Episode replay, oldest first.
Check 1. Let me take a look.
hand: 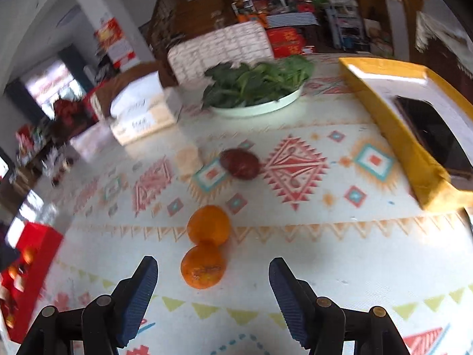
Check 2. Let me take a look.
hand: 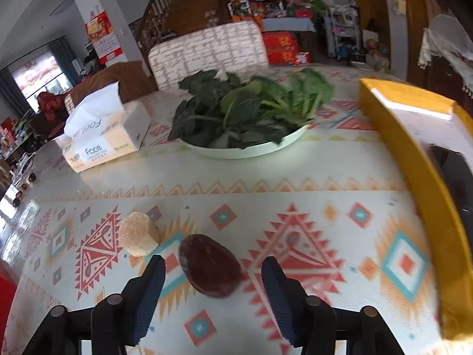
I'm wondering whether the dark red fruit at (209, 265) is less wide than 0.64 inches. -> nope
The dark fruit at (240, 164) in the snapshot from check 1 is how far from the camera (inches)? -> 7.6 inches
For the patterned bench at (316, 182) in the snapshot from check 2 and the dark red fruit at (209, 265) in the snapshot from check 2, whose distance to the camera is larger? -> the patterned bench
